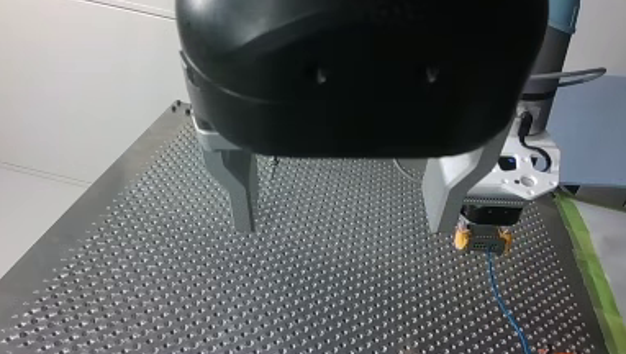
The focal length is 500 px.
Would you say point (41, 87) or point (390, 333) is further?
point (41, 87)

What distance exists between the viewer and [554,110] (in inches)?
47.78

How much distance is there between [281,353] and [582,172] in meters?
0.767

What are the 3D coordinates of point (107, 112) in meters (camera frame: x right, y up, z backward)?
(-0.684, 0.215, -1.662)

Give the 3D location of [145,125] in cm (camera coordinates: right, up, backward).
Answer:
(-56.2, 17.2, -167.0)

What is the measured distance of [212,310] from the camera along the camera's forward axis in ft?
2.013

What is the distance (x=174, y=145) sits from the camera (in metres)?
0.925

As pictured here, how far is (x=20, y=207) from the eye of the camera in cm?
175.5

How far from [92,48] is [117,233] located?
1.053 metres

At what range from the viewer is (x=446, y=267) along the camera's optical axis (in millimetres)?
768

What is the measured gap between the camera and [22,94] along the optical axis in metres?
1.676

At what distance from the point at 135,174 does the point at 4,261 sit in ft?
3.364

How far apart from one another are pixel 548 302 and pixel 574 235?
0.228 metres

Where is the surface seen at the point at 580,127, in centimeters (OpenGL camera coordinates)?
(61.6, 11.4, -116.1)

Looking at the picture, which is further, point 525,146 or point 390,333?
point 390,333

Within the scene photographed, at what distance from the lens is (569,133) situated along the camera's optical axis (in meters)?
1.139

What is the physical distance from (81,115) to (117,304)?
1.273 metres

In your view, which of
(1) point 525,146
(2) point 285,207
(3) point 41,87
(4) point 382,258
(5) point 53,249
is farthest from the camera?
(3) point 41,87

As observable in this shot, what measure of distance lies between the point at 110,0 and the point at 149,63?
0.653 ft

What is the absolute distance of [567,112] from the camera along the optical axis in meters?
1.207

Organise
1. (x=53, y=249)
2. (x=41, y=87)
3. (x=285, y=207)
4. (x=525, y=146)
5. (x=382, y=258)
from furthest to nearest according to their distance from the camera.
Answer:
(x=41, y=87)
(x=285, y=207)
(x=382, y=258)
(x=53, y=249)
(x=525, y=146)

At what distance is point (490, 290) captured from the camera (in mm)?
743

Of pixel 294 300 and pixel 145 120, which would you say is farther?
pixel 145 120
